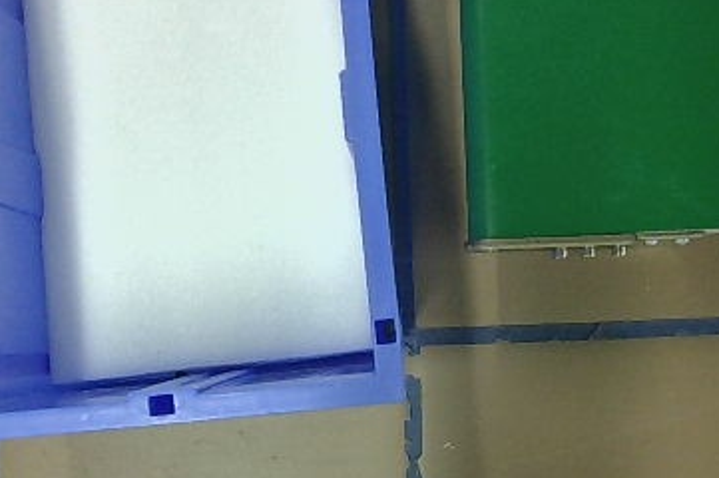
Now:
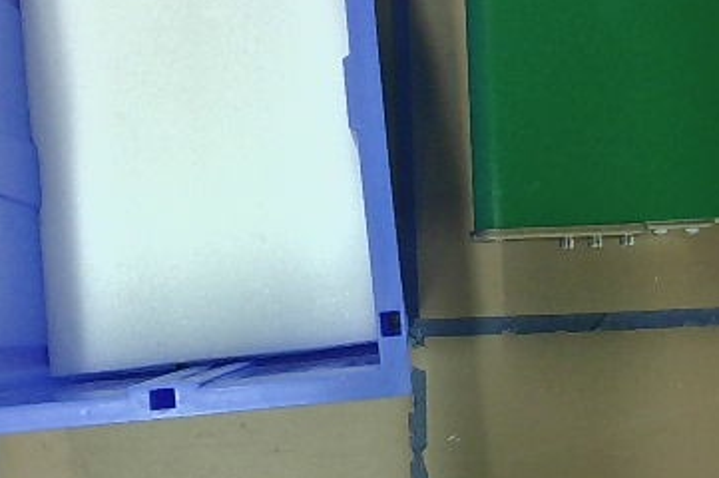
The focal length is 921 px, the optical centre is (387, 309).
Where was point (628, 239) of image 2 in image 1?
[620, 250]
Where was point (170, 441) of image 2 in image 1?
[169, 447]
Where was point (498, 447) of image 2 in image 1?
[493, 454]
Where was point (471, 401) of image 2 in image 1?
[466, 409]
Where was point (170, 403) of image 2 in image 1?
[169, 409]
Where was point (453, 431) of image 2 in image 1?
[448, 438]
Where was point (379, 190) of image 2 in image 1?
[375, 200]
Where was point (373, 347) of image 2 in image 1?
[369, 355]
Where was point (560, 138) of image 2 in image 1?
[553, 150]
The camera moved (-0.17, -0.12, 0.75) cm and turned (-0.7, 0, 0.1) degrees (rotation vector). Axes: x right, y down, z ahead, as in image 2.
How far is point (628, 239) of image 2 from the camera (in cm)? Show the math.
Match in image 1: (620, 250)
Lens distortion: small
Corrected for the turn = (620, 250) rotated by (0.7, 0, -0.1) degrees = (620, 238)
Parallax in x = 620 − 628 = -8 px, too small to triangulate
Estimated depth ≈ 49.9 cm
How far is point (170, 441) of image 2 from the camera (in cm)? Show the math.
Match in image 1: (169, 447)
Lens distortion: small
Corrected for the turn = (169, 447) rotated by (0.7, 0, -0.1) degrees = (170, 436)
Parallax in y = 436 − 441 = -5 px, too small to triangulate
Estimated depth ≈ 51.3 cm
